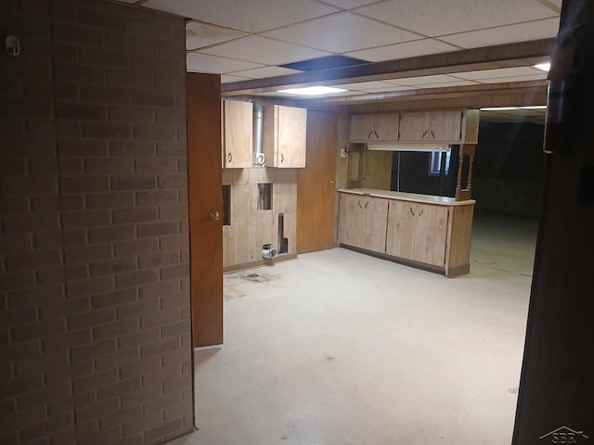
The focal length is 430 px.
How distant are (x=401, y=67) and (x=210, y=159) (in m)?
1.56

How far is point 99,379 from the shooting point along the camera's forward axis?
205cm

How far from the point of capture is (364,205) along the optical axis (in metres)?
6.30

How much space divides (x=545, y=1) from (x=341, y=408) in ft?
7.79

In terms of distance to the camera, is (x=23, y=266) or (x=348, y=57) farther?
(x=348, y=57)

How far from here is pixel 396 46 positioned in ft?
8.77

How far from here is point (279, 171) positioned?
18.9 feet

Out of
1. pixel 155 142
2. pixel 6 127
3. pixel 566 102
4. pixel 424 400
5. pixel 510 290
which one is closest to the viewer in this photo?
pixel 566 102

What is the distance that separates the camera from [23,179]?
67.8 inches

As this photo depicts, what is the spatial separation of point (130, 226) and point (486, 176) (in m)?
11.2

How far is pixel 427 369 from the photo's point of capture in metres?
3.17

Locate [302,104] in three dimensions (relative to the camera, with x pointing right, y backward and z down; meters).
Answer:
(0.07, -5.95, -1.64)

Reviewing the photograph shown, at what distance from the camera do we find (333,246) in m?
6.74

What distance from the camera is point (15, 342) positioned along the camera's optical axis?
178 cm

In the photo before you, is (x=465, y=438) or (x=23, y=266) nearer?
(x=23, y=266)

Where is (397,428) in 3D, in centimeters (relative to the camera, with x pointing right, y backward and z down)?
(58, -246, 119)

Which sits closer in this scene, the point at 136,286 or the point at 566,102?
the point at 566,102

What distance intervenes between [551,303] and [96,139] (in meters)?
1.84

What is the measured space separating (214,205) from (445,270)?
343cm

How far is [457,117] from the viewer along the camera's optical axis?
5.26 m

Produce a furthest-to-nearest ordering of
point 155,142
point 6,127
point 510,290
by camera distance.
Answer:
point 510,290 → point 155,142 → point 6,127

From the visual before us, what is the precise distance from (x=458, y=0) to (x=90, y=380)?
237cm

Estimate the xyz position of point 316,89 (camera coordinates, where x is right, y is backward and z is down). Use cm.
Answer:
(21, -466, -145)
